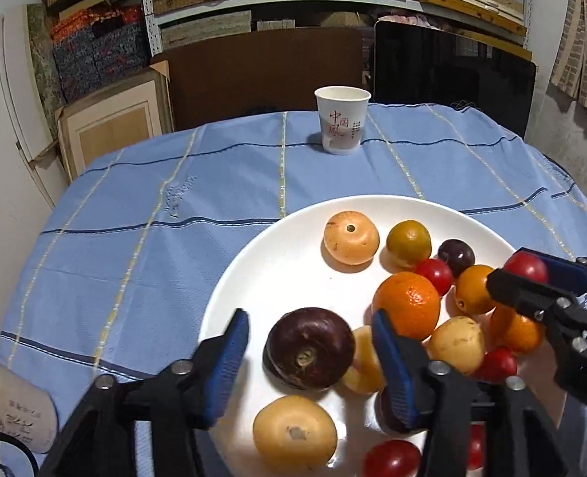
1. From this vantage point, how far off is point <408, 463>?
0.090 metres.
2. From this vantage point, how far off is point <112, 201>?
0.322 metres.
3. From this vantage point, how far off is point <125, 303>?
0.207 metres.
